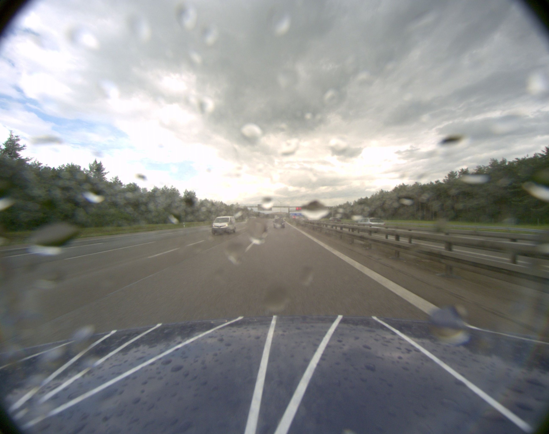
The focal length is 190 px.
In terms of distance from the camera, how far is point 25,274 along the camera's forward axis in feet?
21.4

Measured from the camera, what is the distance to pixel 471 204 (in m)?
44.3

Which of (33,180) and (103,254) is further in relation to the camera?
(33,180)

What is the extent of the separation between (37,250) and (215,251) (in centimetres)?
1217

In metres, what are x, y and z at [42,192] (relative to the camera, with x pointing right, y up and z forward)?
(-26.67, 3.04, 22.04)

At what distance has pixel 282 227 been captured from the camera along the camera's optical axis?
29.8 meters

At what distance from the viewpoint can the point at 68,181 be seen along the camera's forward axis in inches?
1309

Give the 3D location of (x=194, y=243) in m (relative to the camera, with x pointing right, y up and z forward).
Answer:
(-5.56, -1.68, 13.18)

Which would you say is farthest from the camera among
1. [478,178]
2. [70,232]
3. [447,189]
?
[447,189]

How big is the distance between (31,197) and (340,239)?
33731 mm

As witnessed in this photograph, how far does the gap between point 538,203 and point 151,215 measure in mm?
81942

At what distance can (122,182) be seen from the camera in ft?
159

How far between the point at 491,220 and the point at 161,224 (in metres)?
75.2

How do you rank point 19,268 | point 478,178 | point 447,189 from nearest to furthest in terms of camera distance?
point 19,268 < point 478,178 < point 447,189

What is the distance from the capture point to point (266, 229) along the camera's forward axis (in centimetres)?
2563

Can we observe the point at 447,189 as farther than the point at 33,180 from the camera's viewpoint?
Yes

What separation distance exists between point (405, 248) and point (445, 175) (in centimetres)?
6445

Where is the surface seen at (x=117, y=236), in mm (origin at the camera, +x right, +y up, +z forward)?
(-17588, -1919, 21481)

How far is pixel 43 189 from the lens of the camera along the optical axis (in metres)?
25.0

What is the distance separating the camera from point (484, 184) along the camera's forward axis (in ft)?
151

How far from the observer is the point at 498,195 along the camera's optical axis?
162 feet

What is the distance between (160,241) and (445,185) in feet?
229

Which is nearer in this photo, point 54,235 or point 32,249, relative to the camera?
point 32,249
